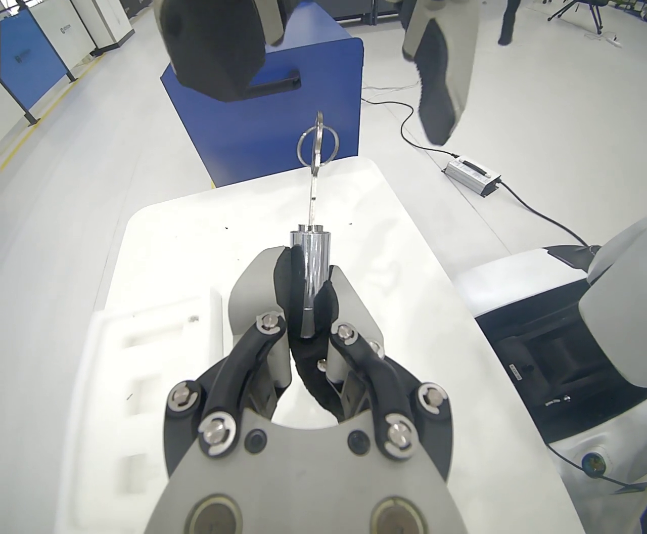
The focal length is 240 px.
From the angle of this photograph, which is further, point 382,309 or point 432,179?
point 432,179

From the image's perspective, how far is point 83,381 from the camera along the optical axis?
0.322 m

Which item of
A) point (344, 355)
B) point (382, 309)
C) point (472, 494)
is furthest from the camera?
point (382, 309)

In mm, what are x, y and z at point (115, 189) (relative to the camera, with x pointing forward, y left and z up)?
(1648, 1379, 581)

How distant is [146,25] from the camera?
16.084ft

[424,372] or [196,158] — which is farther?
[196,158]

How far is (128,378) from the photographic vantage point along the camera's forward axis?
32.5 centimetres

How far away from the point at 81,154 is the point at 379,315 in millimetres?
2925

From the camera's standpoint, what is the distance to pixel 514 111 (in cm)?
166.7

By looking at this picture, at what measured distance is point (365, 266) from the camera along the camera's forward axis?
41.7 centimetres

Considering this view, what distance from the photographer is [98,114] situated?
2.458 m

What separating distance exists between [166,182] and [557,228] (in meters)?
2.292

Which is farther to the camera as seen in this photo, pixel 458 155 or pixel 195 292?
pixel 458 155

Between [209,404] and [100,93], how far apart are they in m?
4.466

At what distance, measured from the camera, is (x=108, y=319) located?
1.232ft

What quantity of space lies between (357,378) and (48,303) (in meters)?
1.814

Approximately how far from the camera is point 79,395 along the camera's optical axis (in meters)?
0.310

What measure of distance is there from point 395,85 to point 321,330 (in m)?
2.658

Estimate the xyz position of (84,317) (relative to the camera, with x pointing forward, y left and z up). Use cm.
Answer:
(113.0, 110.9, -22.4)

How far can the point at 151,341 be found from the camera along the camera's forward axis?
0.355 meters

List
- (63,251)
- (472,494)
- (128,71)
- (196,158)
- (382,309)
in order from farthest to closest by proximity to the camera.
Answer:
(128,71)
(196,158)
(63,251)
(382,309)
(472,494)

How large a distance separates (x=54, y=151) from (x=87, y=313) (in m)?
2.221

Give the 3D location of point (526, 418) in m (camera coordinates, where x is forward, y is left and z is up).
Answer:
(0.272, -0.264, -0.179)
